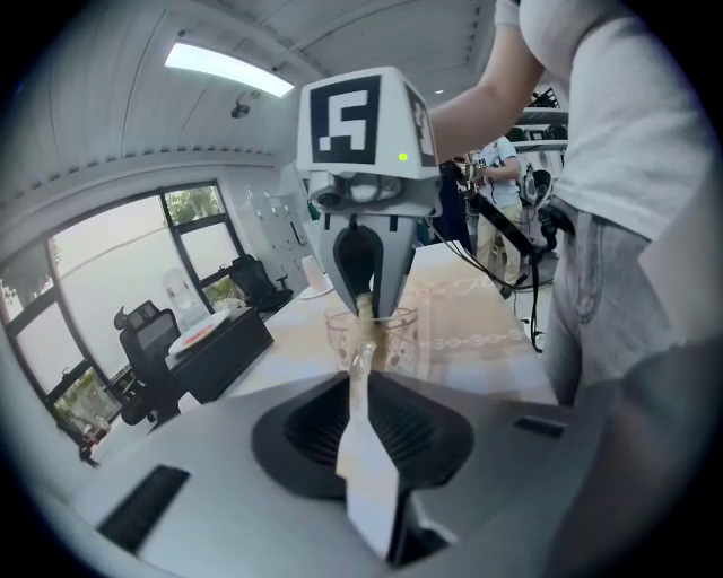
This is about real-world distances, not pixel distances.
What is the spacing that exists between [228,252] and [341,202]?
9.840 ft

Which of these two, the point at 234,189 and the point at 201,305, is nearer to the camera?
the point at 201,305

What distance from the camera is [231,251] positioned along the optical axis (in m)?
2.31

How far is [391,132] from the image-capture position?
0.236 ft

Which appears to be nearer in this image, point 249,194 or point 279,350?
point 279,350

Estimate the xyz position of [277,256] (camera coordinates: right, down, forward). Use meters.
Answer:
(-1.167, -0.454, 2.296)

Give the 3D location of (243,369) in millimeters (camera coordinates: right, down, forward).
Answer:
(-232, 165, 286)

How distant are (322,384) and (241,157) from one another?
358.2cm

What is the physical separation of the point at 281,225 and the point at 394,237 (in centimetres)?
275.2

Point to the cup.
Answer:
[373,338]

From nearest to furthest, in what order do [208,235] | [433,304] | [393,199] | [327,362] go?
[393,199] < [327,362] < [433,304] < [208,235]

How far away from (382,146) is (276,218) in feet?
9.08

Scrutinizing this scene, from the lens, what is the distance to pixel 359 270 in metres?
0.17

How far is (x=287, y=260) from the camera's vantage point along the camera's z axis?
2444mm

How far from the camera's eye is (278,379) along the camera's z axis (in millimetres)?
244

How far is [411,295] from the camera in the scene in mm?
359

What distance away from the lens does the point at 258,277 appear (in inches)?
88.12

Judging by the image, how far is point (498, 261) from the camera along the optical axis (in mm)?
1560
